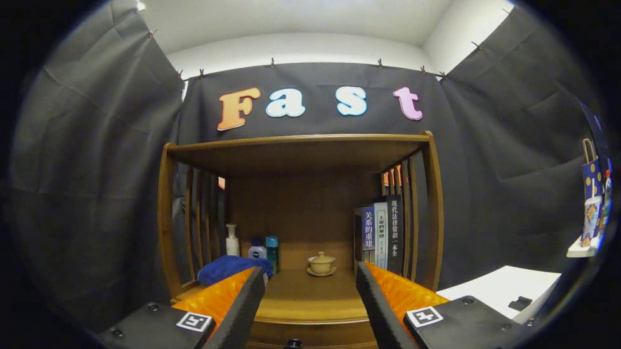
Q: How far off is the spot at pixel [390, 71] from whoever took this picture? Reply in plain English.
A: The spot at pixel [390, 71] appears at a camera distance of 147.3 cm.
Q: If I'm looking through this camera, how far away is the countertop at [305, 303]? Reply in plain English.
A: The countertop at [305, 303] sits 38.8 cm from the camera.
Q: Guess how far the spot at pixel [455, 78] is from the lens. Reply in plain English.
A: The camera is separated from the spot at pixel [455, 78] by 128.8 cm.
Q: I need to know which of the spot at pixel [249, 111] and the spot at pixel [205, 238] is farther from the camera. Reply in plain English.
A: Comparing the spot at pixel [205, 238] and the spot at pixel [249, 111], the more distant object is the spot at pixel [249, 111].
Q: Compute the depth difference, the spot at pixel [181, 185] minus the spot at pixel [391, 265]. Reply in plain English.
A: How much farther the spot at pixel [181, 185] is than the spot at pixel [391, 265] from the camera: 70.2 cm.
